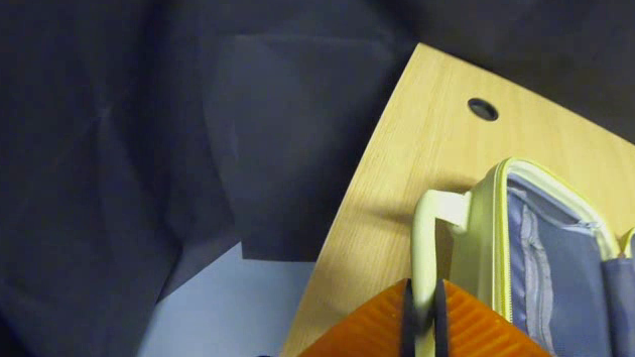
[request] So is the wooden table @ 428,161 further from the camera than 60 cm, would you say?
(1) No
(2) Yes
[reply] (1) No
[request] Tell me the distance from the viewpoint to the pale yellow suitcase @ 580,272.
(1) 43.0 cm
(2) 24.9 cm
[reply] (2) 24.9 cm
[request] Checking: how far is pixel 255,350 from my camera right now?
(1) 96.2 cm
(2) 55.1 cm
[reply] (1) 96.2 cm
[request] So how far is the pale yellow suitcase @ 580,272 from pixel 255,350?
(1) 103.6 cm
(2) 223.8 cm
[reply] (1) 103.6 cm
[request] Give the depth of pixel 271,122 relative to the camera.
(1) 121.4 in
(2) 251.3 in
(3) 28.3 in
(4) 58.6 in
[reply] (3) 28.3 in
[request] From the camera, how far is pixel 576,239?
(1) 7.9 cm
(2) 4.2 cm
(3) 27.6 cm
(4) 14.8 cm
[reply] (3) 27.6 cm
